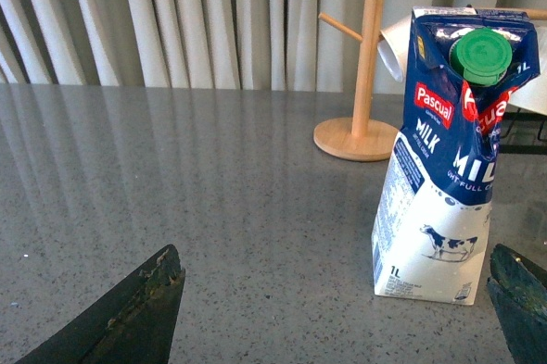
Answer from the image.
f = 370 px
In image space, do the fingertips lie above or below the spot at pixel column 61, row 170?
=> Below.
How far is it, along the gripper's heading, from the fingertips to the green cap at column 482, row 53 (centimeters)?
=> 12.8 centimeters.
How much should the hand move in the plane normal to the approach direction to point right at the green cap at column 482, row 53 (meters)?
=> Right by 0.093 meters and up by 0.026 meters.
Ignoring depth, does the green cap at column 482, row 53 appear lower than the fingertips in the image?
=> No.
